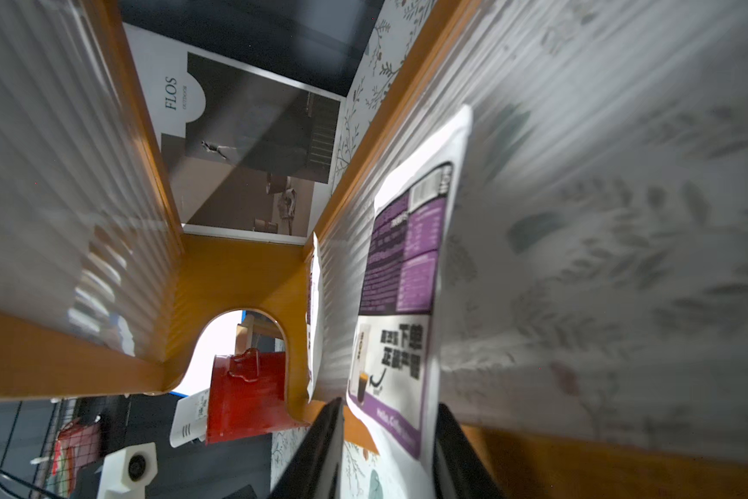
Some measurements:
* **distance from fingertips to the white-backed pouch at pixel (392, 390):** 15mm
